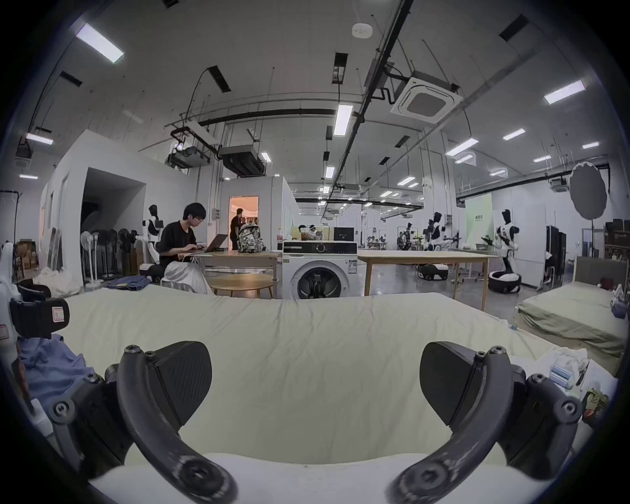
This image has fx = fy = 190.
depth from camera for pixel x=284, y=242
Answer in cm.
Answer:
Looks like 142.7 centimetres.
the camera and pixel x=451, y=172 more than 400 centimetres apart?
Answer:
yes
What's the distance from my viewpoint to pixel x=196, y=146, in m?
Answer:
Looks like 4.585 metres.
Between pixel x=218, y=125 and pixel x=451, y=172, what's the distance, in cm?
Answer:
It's about 859.9 centimetres.
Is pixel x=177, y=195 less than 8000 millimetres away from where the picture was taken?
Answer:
yes
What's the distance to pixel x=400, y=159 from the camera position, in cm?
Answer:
Estimated at 650.2 centimetres.
